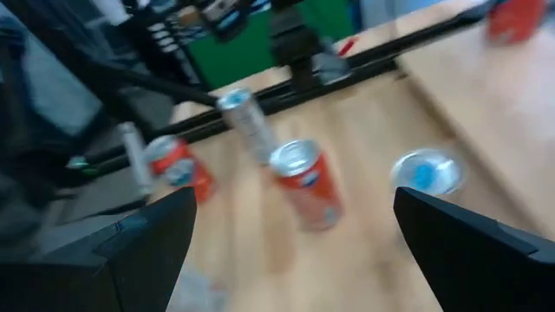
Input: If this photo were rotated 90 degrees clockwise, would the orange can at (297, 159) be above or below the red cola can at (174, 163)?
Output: below
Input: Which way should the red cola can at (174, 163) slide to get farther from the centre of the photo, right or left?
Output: left
